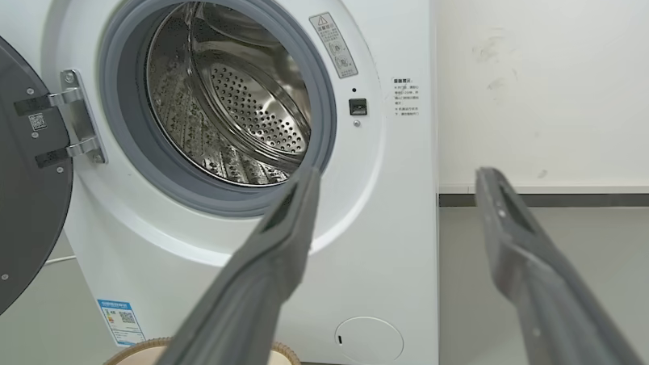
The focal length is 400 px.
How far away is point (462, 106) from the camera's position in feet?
3.37

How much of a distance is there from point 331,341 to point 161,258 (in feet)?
1.01

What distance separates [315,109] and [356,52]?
0.311 ft

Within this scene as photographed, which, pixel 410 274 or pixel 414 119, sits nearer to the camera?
pixel 414 119

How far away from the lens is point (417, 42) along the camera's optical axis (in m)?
0.43

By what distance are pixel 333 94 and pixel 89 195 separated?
428 millimetres

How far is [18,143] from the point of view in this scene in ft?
1.86

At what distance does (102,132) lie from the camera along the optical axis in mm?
640

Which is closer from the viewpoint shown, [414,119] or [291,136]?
[414,119]

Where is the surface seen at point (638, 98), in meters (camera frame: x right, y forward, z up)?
(0.799, 0.885, 0.213)

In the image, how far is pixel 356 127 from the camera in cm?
52.3

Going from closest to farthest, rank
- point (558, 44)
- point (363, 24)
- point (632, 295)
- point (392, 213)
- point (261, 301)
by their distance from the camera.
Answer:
point (261, 301) → point (363, 24) → point (392, 213) → point (632, 295) → point (558, 44)

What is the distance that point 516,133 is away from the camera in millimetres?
1014

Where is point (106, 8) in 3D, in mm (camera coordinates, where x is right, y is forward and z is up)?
(-282, 551, 229)

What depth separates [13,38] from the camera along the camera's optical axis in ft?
1.91

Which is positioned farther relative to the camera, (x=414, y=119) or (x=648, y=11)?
(x=648, y=11)

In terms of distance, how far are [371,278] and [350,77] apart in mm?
299

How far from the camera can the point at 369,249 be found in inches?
22.95

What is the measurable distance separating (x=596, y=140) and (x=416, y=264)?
742 mm

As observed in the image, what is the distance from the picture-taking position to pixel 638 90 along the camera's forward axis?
0.88 metres

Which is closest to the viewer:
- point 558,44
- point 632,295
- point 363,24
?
point 363,24

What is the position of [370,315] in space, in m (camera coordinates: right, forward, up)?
(0.073, 0.641, -0.210)
